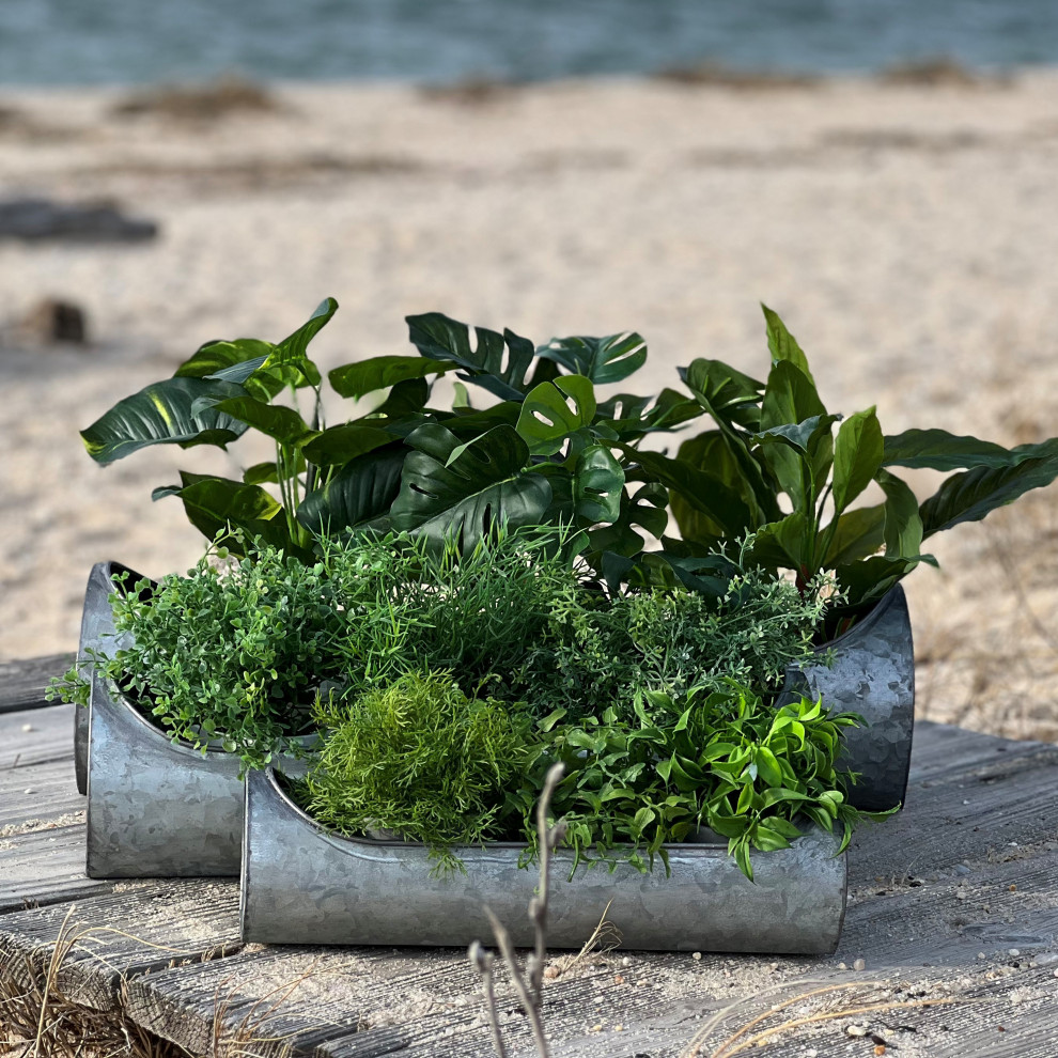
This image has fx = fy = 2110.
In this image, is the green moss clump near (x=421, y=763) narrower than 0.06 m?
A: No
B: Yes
A
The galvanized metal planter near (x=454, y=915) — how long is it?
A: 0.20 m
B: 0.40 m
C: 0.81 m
B
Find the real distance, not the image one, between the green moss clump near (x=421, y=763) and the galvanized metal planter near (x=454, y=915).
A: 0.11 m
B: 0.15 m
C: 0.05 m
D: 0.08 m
A
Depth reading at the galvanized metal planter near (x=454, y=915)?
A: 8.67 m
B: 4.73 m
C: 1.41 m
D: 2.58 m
C
